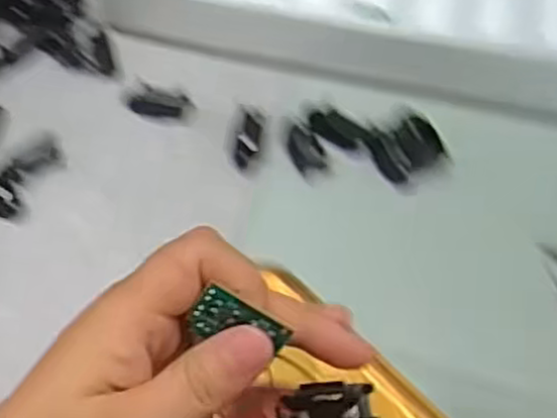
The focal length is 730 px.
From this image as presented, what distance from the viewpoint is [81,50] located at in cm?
41.4

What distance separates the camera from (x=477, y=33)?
0.417m

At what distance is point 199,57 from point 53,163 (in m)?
0.106

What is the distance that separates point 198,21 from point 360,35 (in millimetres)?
94

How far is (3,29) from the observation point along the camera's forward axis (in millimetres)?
413

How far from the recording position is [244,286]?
0.218 metres

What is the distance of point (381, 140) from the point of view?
0.400 meters

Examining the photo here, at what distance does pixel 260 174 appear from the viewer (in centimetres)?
39.1

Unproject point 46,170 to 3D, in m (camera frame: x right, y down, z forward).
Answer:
(-0.124, -0.021, 0.376)

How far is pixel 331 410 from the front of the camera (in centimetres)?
26.8

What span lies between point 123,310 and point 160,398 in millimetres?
27

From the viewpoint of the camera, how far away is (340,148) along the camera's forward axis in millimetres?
400

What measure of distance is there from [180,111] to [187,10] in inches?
2.53

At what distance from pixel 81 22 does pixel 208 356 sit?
0.279 metres

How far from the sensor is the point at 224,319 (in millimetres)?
219

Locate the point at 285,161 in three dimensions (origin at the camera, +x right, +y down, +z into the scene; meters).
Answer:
(0.002, -0.026, 0.395)

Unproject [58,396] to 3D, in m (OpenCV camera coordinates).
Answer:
(-0.063, 0.054, 0.204)

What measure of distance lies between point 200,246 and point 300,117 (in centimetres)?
19.7
